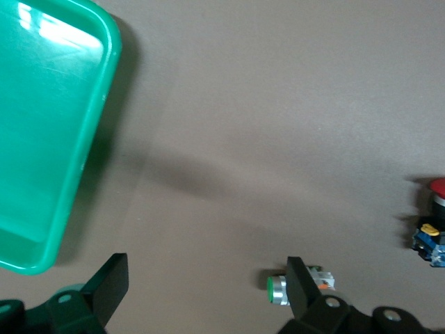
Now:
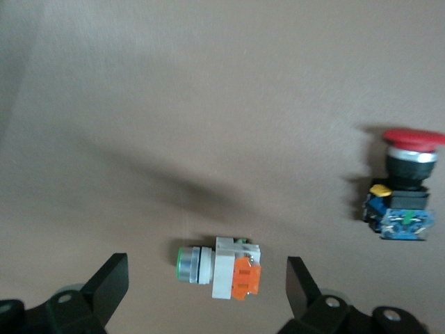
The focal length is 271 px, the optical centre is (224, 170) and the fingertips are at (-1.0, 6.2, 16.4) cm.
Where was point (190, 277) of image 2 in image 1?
[281, 301]
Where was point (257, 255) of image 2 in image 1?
[332, 282]
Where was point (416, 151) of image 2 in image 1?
out of view
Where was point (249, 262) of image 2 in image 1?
[327, 288]
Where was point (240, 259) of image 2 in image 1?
[320, 287]
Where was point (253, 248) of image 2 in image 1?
[327, 276]
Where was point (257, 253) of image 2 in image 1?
[331, 280]
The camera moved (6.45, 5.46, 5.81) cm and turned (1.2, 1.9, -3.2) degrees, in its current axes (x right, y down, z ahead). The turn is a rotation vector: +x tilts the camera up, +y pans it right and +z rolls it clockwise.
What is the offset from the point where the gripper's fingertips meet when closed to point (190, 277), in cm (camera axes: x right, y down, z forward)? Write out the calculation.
Same point in image 1: (281, 301)
Lens distortion: small
With the camera's turn undone = (281, 301) rotated by (-1.2, -1.9, 3.2) degrees = (265, 310)
Shift in x = 265 - 190 = 75 px
Pixels from centre = 265 - 224 = 41 px
Depth = (focal length × move right - pixels from centre × move ahead) / shift = (271 × 6.45 - 41 × 5.81) / 75 = (1747.95 - 238.21) / 75 = 1509.74 / 75 = 20.1 cm
Right of the camera ≈ -2.6 cm
Down from the camera ≈ 8.1 cm
Offset = (right, down, depth) - fingertips = (-2.6, 8.1, 20.1) - (-1.0, 6.2, 16.4) = (-1.6, 1.9, 3.7) cm
Is that point where the fingertips would close? no
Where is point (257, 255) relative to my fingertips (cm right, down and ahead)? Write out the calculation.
Same point in image 1: (332, 282)
Lens distortion: small
With the camera's turn undone = (332, 282) rotated by (-1.2, -1.9, 3.2) degrees = (316, 293)
Shift in x = 316 - 257 = 59 px
Pixels from centre = 316 - 224 = 92 px
Depth = (focal length × move right - pixels from centre × move ahead) / shift = (271 × 6.45 - 92 × 5.81) / 59 = (1747.95 - 534.52) / 59 = 1213.43 / 59 = 20.6 cm
Right of the camera = (x - centre x) × depth / focal length = (257 - 224) × 20.6 / 271 = 2.5 cm
Down from the camera = (y - centre y) × depth / focal length = (255 - 170) × 20.6 / 271 = 6.5 cm
Offset = (right, down, depth) - fingertips = (2.5, 6.5, 20.6) - (-1.0, 6.2, 16.4) = (3.5, 0.3, 4.2) cm
Is that point where the fingertips would close? no
